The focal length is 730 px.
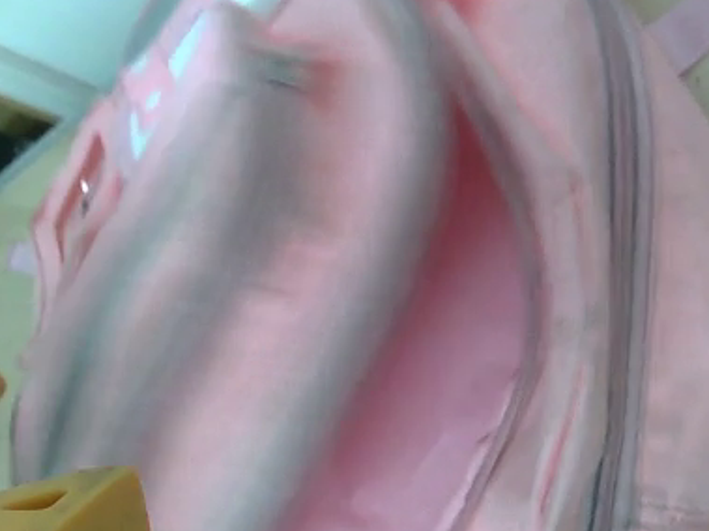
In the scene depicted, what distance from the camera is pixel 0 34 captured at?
615 mm

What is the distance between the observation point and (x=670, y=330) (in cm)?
20.5

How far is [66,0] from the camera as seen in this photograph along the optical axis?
591 mm

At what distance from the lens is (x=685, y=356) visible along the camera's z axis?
204 mm

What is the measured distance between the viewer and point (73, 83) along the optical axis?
0.684m

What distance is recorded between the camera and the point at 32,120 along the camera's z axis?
729mm
